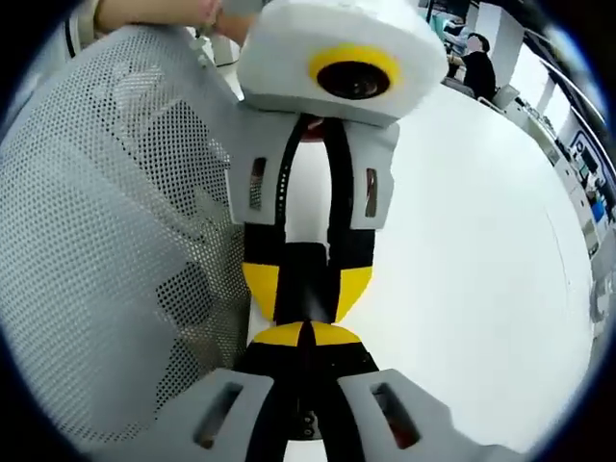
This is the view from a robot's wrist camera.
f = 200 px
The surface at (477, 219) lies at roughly 18.9 cm from the camera.
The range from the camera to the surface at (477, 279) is 15.4 cm.
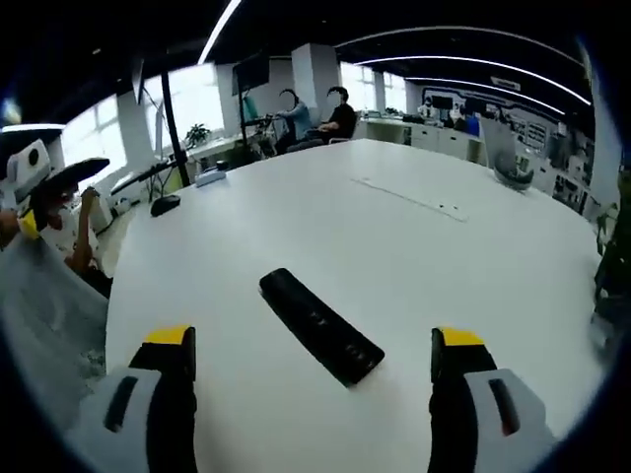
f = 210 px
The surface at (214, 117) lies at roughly 358.6 cm from the camera.
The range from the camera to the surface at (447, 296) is 19.1 cm.
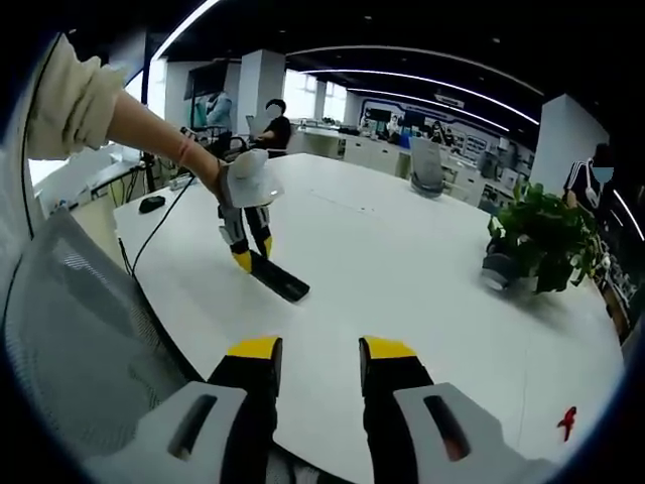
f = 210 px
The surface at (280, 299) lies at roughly 32.6 cm from the camera.
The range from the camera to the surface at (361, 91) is 507.1 cm.
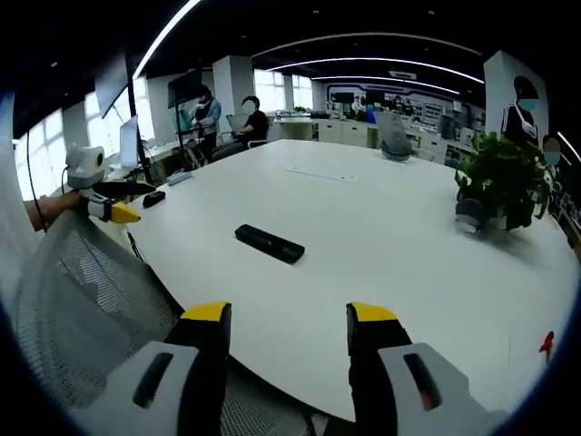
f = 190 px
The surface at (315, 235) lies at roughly 38.4 cm from the camera.
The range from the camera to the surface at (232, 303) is 25.7 cm.
